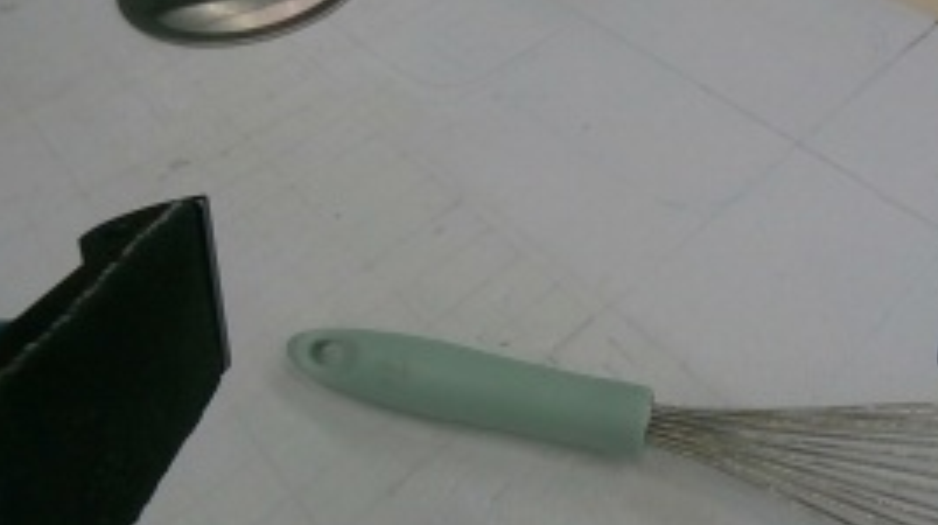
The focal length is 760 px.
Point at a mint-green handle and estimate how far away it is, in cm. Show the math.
Location: (477, 386)
Edges: (290, 350), (646, 424)
Span in pixels = √((646 - 290)² + (424 - 350)²) = 364 px
Real span ≈ 12.2 cm
Distance = focal length · real span / span in pixels = 760 · 12.2 / 364 = 25.5 cm
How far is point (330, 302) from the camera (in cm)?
29.1
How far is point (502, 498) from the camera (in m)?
0.240
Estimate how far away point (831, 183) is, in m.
0.319
